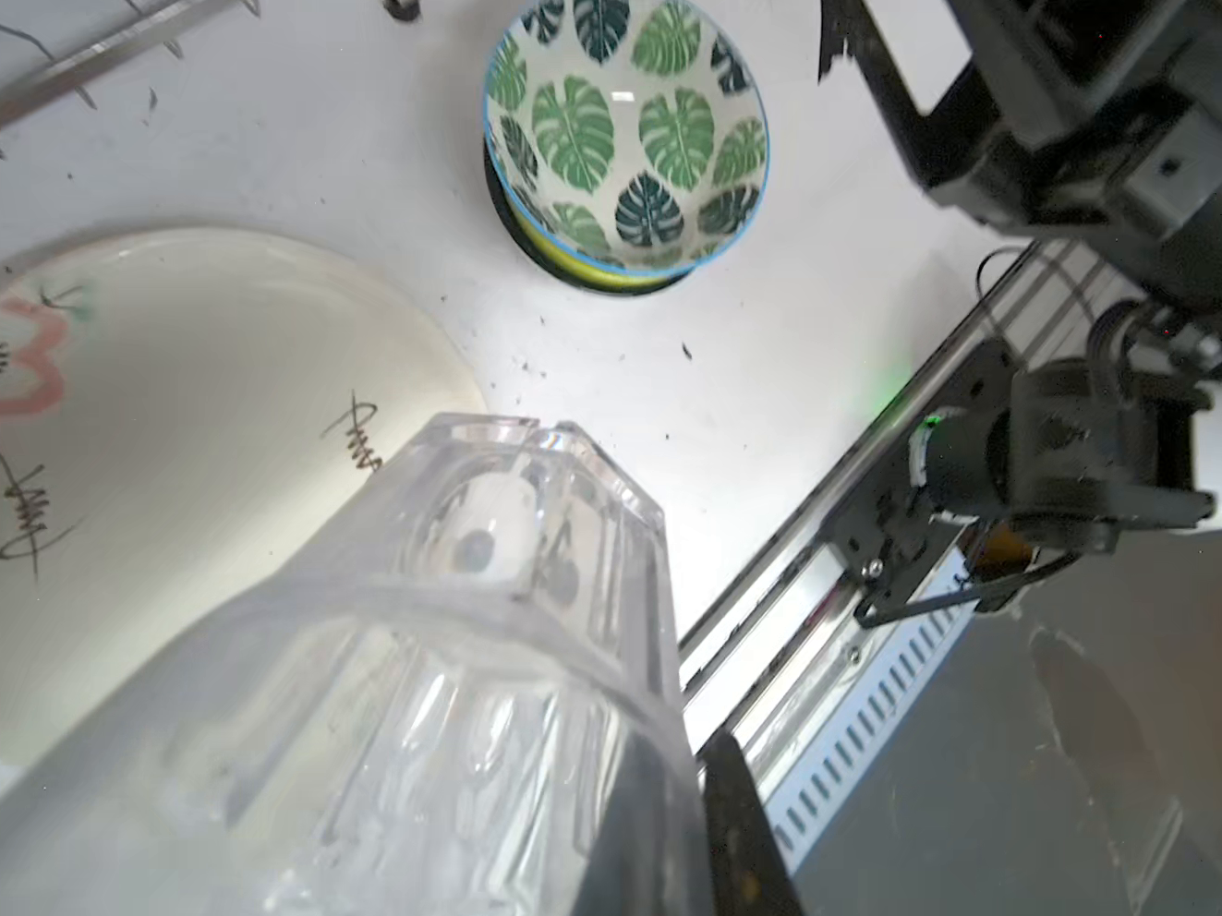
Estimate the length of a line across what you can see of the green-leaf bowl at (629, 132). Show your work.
True size ≈ 12.6 cm
Edges: (484, 155), (764, 114)
Size in pixels = sqrt((764 - 484)^2 + (155 - 114)^2) = 283 px
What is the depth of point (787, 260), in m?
0.399
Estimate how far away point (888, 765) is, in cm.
38.0
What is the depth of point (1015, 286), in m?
0.473
